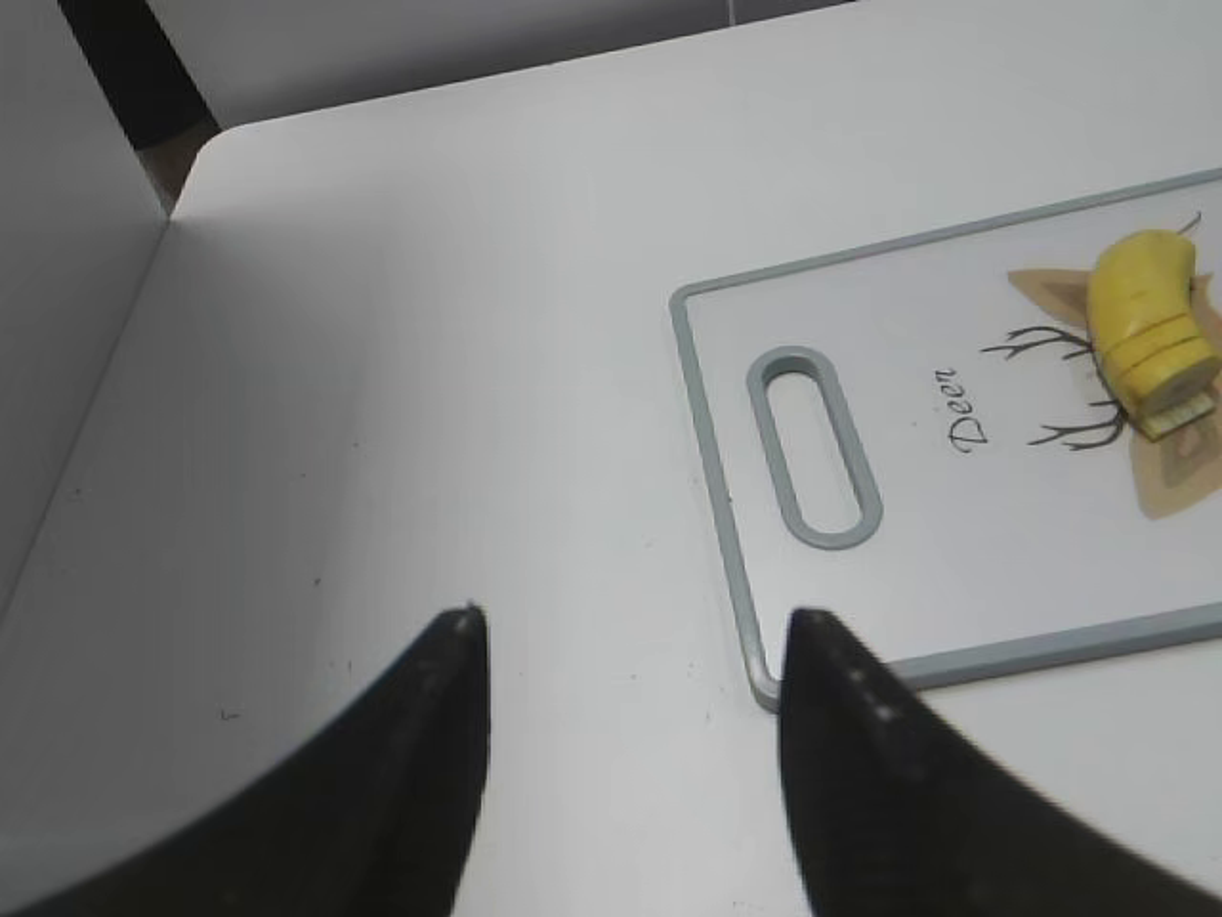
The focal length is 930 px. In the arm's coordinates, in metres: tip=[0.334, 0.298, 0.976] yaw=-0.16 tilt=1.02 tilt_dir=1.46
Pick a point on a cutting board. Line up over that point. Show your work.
Cutting board: at (917, 575)
Going straight down, the gripper lands: below the image
Error right in the image: about 0.094 m
Error up in the image: about 0.127 m
Image right, in the arm's axes = (cos(yaw), sin(yaw)) = (cos(-0.16), sin(-0.16)) = (0.987, -0.159)
Image up, in the arm's axes = (-sin(yaw), cos(yaw)) = (0.159, 0.987)
Move = error right * image right + error up * image up = 0.094 * (0.987, -0.159) + 0.127 * (0.159, 0.987) = (0.113, 0.110) m
New position = tip + move = (0.334, 0.298) + (0.113, 0.110) = (0.447, 0.408) m
Distance to move = sqrt(0.113^2 + 0.110^2) = 0.158 m
Lined up to begin with (within 0.02 m)? 0.158 >= 0.02, so no
